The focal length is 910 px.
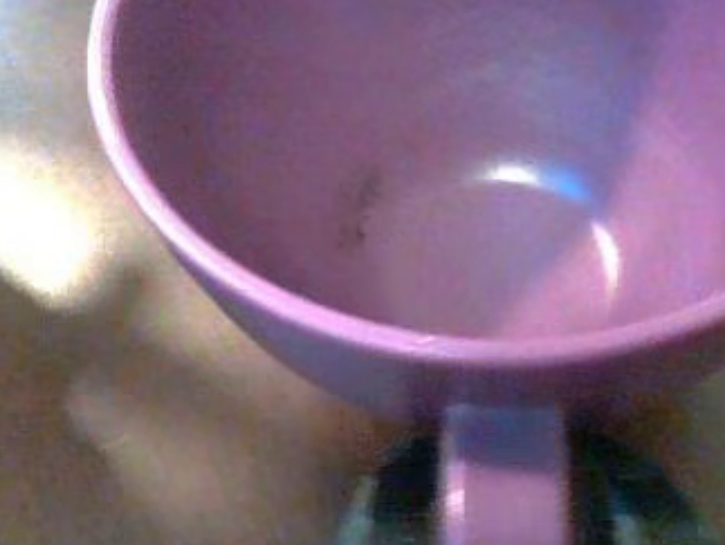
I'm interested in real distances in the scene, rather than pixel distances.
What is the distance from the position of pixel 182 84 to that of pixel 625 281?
0.252 ft

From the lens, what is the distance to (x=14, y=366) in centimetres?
17.8

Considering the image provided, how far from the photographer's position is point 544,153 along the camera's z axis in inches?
6.26

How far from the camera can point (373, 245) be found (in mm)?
156

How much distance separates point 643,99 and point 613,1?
0.016m

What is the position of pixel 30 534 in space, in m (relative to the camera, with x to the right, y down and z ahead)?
(-0.058, 0.046, 0.159)

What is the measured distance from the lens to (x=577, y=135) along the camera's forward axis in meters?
0.155

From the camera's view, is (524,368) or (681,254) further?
(681,254)

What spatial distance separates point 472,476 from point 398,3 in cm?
8.6

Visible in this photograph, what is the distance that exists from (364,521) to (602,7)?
9.4cm

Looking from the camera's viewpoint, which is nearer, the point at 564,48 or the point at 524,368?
the point at 524,368

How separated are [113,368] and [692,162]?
0.111 m

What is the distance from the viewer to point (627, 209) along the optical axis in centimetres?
15.1

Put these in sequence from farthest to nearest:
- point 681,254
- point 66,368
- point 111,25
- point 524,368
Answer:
point 66,368 → point 681,254 → point 111,25 → point 524,368

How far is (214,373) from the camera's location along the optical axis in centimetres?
17.2

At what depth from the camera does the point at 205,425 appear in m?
0.166

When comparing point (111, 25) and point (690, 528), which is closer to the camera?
point (690, 528)

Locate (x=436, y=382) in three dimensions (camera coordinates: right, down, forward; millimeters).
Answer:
(7, 10, 80)

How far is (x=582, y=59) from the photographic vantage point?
0.488 feet

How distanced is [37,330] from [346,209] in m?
0.071

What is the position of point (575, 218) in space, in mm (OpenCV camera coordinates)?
(37, -9, 156)

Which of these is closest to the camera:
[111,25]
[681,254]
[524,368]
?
[524,368]

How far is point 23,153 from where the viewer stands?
20.8 centimetres
